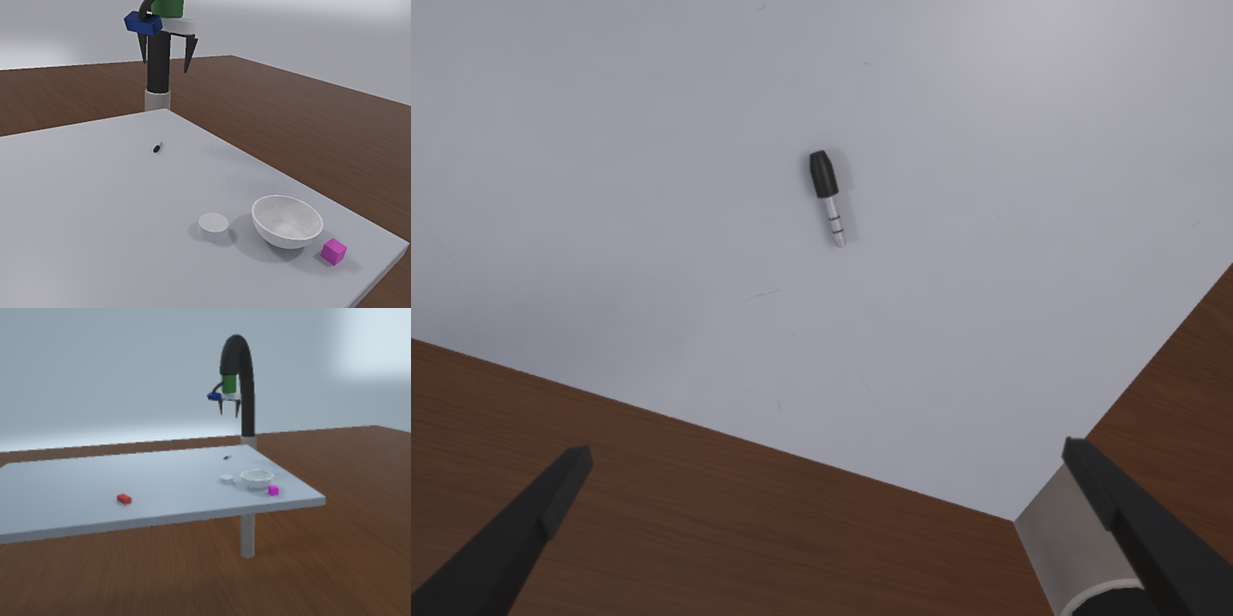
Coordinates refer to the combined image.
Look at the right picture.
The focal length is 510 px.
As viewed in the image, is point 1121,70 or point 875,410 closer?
point 1121,70

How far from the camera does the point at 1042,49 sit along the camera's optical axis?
24.7 centimetres

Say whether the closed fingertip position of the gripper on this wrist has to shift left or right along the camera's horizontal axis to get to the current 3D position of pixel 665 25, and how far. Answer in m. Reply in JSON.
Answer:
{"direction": "left", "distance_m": 0.074}

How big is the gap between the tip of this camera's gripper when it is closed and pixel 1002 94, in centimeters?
22.3

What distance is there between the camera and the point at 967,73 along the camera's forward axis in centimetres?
25.0

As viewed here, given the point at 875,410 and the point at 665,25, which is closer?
the point at 665,25

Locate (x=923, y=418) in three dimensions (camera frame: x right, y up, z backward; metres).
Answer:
(0.070, -0.076, -0.347)

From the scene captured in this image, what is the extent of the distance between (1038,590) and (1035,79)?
73.54 inches

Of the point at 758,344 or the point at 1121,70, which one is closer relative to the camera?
the point at 1121,70

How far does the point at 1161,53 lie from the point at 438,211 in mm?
380

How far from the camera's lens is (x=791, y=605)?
1664mm

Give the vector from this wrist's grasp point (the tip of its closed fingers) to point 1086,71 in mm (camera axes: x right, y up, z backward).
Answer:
(130, 147, -148)

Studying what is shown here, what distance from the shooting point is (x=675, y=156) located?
263 mm

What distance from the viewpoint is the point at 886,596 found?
1.660m

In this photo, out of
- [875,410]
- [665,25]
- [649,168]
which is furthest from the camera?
[875,410]

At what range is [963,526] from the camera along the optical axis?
5.002 ft

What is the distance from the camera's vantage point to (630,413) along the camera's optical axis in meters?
1.291

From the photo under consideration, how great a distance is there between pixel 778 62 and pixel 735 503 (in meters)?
1.399

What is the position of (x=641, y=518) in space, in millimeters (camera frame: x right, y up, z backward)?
(-518, -603, -1460)

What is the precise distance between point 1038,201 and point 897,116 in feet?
0.306

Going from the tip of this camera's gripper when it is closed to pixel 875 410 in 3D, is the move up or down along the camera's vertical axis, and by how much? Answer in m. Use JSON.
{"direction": "down", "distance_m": 0.040}

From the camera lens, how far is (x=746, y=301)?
0.992ft

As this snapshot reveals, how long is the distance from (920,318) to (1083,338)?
0.106 meters

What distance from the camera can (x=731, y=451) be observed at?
136.0cm

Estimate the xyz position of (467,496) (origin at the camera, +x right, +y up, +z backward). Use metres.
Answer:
(-0.974, -0.518, -1.399)

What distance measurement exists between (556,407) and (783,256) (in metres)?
1.210

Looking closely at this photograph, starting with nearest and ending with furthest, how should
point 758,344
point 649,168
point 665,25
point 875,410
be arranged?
point 665,25 → point 649,168 → point 758,344 → point 875,410
